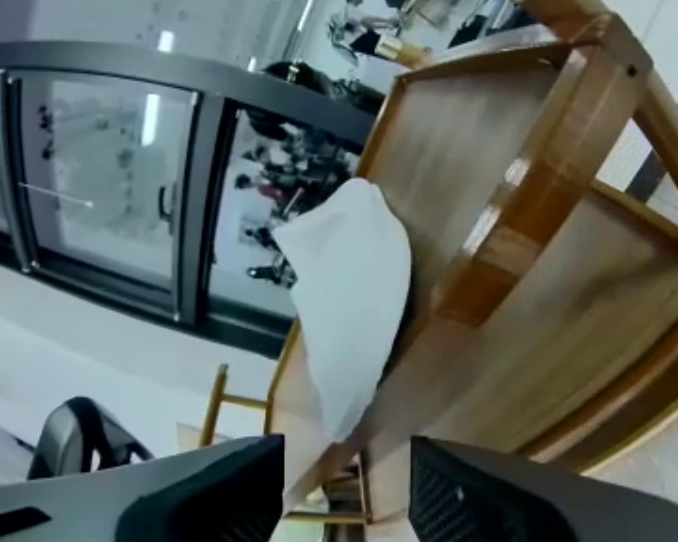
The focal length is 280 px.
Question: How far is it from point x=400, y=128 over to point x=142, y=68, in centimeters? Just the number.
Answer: 73

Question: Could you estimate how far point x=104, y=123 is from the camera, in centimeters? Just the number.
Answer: 66

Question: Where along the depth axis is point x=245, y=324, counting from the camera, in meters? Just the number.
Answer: 1.17

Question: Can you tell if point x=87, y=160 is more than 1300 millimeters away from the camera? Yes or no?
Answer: no

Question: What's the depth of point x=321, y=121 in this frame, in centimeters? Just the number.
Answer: 66

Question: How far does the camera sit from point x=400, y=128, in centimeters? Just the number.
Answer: 26

